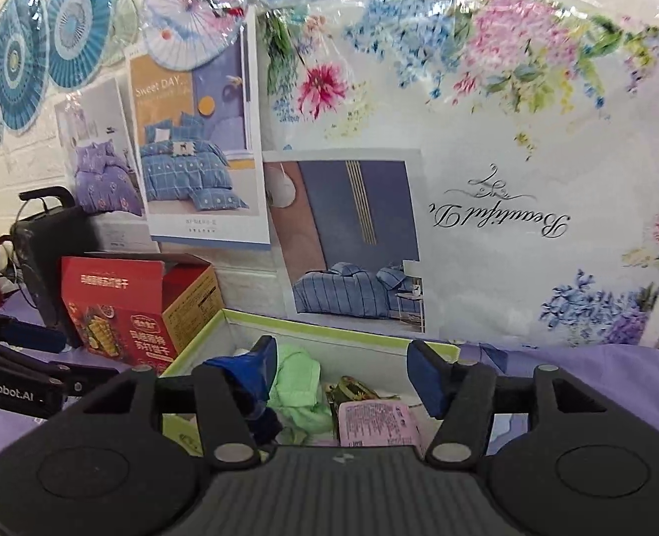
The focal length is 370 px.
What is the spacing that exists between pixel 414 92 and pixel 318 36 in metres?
0.11

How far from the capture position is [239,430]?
65 millimetres

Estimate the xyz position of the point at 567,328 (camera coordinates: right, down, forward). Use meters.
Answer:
(0.277, 0.073, 0.366)

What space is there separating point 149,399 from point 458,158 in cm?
33.6

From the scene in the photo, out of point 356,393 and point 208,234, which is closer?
point 356,393

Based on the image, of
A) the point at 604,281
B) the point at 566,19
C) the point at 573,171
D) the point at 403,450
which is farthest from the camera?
the point at 604,281

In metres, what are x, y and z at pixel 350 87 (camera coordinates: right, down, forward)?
(0.020, -0.177, 0.334)

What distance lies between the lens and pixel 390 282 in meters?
0.41

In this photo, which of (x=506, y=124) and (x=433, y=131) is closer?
(x=506, y=124)

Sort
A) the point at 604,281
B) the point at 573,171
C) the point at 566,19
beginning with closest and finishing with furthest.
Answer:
1. the point at 566,19
2. the point at 573,171
3. the point at 604,281

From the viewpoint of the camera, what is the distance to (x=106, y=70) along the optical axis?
1.325 feet

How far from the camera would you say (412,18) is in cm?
28.2

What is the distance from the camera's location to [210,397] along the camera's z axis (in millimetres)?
77

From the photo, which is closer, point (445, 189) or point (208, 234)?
point (445, 189)

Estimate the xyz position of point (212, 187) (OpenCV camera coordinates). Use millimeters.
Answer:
(-141, -96, 425)

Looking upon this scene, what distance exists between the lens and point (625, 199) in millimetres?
286

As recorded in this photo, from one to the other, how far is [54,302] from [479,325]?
613 millimetres

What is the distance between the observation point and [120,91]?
412 millimetres

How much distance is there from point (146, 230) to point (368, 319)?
13.84 inches

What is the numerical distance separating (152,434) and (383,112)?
0.34 m

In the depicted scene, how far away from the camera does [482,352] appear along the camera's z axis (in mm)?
413

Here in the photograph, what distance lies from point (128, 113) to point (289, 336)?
0.37 metres

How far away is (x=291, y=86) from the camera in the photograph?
0.35 m
